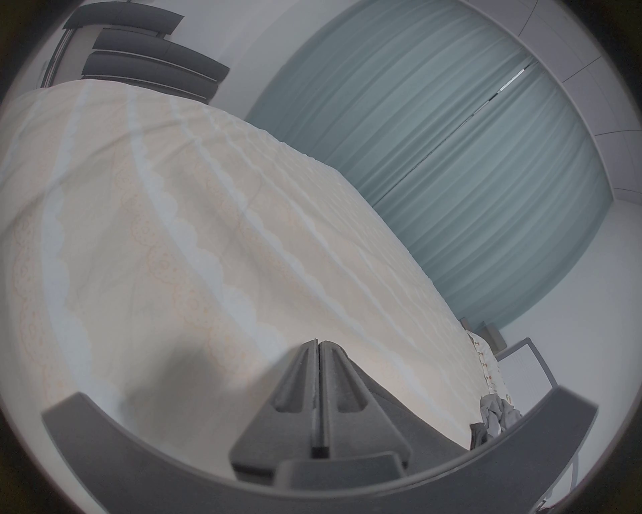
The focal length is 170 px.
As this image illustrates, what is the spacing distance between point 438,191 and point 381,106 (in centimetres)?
79.4

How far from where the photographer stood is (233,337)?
8.1cm

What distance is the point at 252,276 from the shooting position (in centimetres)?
11.5

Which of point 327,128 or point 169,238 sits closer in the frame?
point 169,238

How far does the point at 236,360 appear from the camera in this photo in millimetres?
74

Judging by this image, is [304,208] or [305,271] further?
[304,208]

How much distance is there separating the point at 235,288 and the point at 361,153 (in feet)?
4.733

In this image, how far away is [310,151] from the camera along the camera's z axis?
1.385 meters

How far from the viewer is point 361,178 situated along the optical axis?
1.274 meters

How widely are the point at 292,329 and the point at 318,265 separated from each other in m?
0.086

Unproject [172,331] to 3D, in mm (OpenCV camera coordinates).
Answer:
(-68, 34, 61)

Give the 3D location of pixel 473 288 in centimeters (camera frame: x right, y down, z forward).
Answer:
(129.4, 26.1, 115.8)

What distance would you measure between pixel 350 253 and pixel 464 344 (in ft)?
2.654

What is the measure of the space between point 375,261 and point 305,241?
7.20 inches

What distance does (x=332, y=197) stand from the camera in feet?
1.415

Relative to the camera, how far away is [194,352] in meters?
0.062

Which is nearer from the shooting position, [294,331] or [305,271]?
[294,331]

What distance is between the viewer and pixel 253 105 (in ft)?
4.698

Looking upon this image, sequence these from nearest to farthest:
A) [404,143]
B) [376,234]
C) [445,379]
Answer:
[445,379] < [376,234] < [404,143]

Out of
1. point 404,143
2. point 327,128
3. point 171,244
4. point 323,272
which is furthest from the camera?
point 327,128

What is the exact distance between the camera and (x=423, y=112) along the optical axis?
935 millimetres

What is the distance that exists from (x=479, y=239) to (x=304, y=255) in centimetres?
150.8

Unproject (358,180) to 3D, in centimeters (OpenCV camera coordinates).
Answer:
(30.0, -60.9, 128.6)
